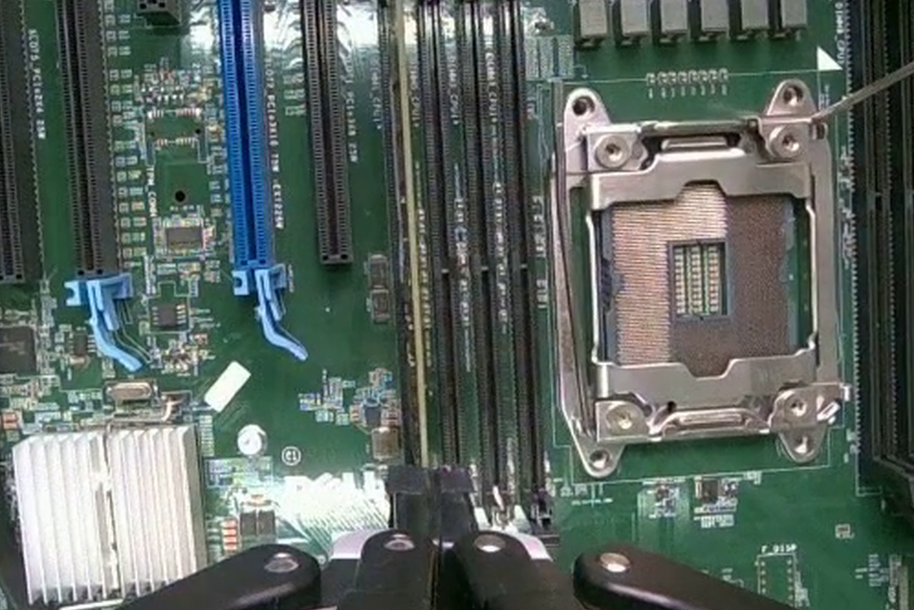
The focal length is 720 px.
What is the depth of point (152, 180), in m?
0.19
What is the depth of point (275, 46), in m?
0.19
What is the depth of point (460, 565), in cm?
10.5
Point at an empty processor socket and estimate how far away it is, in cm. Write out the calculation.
Pixel: (702, 273)
Endpoints: (686, 122), (705, 437)
Size in pixels = √((705 − 686)² + (437 − 122)²) = 316 px
Physical size ≈ 8.4 cm
Depth = focal length × physical size ÷ size in pixels = 720 × 8.4 ÷ 316 = 19.1 cm
